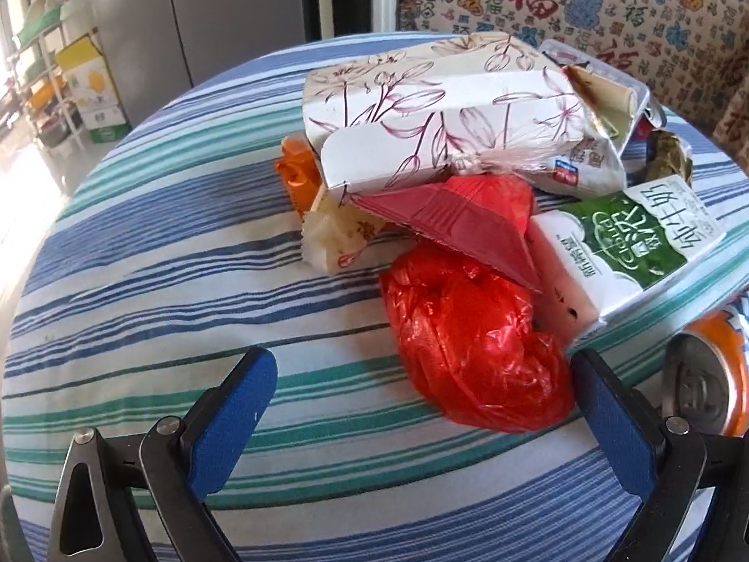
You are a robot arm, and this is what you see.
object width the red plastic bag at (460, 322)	4 cm
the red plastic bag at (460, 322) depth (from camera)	10 cm
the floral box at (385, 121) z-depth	11 cm
